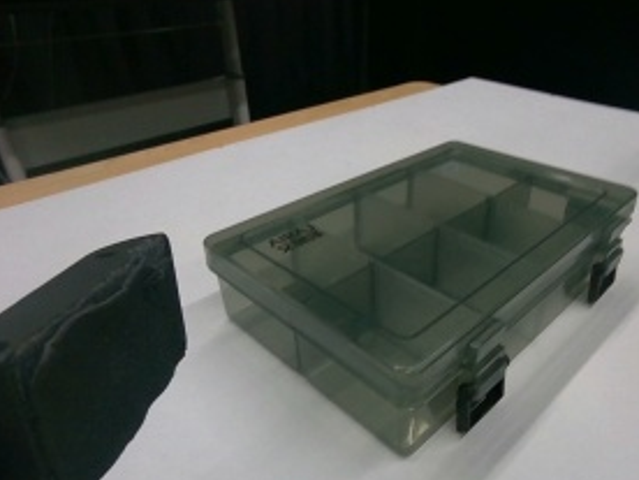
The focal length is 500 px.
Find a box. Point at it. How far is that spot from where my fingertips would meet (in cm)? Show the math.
Where the fingertips would meet: at (439, 300), depth: about 11.2 cm
Box: at (394, 281), depth: about 22.2 cm
Forward = object depth - fingertip depth = 22.2 - 11.2 = 11.0 cm
Right of the fingertips: about -0.9 cm
Down from the fingertips: about -0.2 cm
Total distance = sqrt(forward^2 + right^2 + down^2) = sqrt(11.0^2 + (-0.9)^2 + (-0.2)^2) = 11.0 cm
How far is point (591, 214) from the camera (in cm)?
25.8
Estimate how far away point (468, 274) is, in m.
0.26
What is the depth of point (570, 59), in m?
0.97
